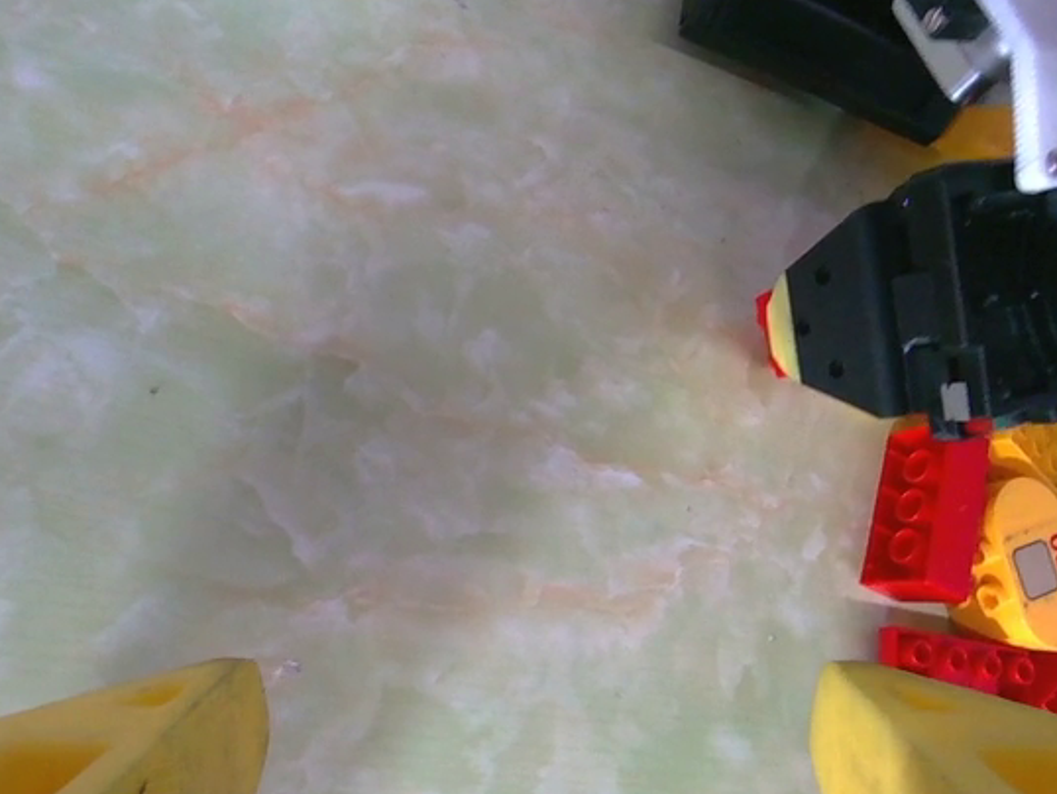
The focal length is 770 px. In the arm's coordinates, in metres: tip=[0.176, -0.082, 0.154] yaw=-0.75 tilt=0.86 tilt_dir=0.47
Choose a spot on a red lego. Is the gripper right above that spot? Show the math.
Red lego: at (932, 490)
Going straight down, the gripper lands at: (358, 638)
Offset right in the picture: about 0.205 m
Offset up in the picture: about 0.054 m
Picture right, in the arm's axes = (cos(yaw), sin(yaw)) = (cos(-0.75), sin(-0.75)) = (0.732, -0.682)
Picture up, in the arm's axes = (-sin(yaw), cos(yaw)) = (0.682, 0.732)
Move = offset right * picture right + offset up * picture up = 0.205 * (0.732, -0.682) + 0.054 * (0.682, 0.732) = (0.187, -0.100) m
Goal = tip + move = (0.176, -0.082) + (0.187, -0.100) = (0.363, -0.182) m
Length of the move = sqrt(0.187^2 + (-0.100)^2) = 0.212 m
Lined up (within 0.02 m)? 0.212 >= 0.02, so no
